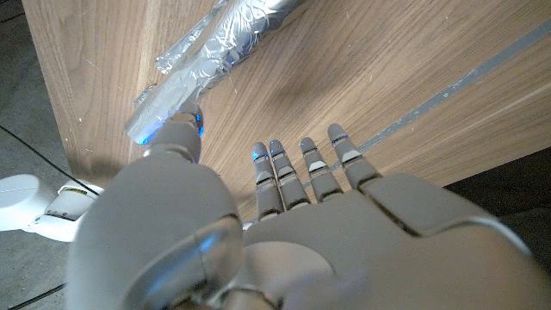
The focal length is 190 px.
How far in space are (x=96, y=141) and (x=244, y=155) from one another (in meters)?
0.273

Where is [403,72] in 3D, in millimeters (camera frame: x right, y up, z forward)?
(171, 104, 249)

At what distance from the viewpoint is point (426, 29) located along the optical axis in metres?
0.212

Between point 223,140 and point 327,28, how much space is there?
0.227 metres

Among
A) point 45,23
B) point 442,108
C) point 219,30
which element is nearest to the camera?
point 219,30

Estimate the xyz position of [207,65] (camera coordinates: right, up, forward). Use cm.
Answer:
(-6.5, 8.9, 19.7)

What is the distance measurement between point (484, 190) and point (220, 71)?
589 mm

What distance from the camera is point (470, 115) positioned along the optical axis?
0.299 metres

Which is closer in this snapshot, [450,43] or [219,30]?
[219,30]

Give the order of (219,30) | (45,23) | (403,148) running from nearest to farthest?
(219,30) → (45,23) → (403,148)

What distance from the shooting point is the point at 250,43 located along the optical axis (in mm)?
181

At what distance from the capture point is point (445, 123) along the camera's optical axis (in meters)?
0.310

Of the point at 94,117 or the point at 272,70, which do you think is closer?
the point at 272,70

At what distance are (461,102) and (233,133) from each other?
35.0 cm

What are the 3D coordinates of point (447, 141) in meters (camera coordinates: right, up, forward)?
(0.314, 0.030, 0.342)

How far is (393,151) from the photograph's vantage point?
36.5cm

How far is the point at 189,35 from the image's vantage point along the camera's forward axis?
0.207m

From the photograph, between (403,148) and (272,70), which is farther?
(403,148)

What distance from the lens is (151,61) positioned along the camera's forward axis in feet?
0.794

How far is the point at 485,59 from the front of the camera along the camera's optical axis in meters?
0.235

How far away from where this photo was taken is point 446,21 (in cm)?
20.6

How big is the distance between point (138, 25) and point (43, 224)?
351mm

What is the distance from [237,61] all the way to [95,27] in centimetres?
16.7
